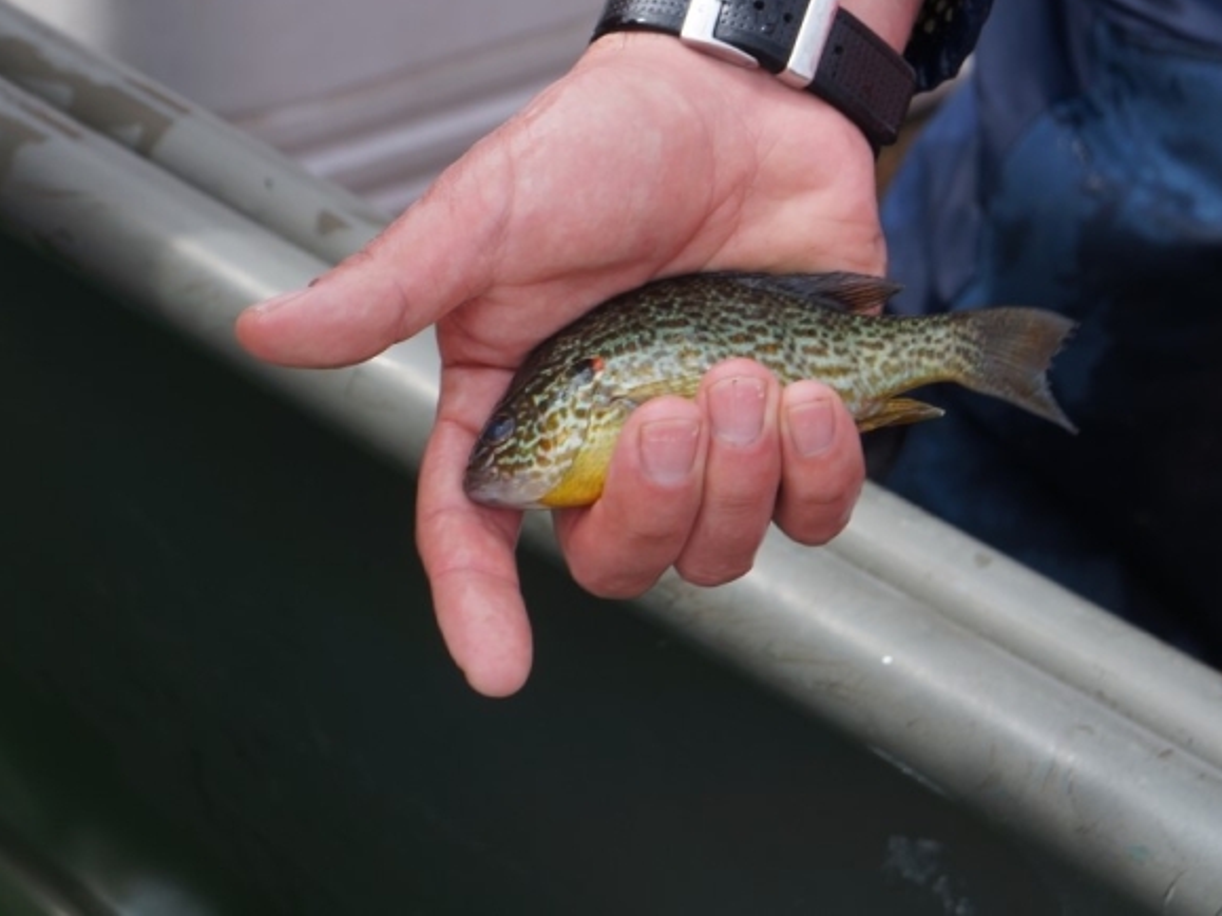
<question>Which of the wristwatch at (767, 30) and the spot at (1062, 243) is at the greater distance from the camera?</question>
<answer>The spot at (1062, 243).</answer>
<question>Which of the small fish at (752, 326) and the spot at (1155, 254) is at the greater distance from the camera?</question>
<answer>The spot at (1155, 254).</answer>
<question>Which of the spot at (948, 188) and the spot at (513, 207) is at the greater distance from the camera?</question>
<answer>The spot at (948, 188).</answer>
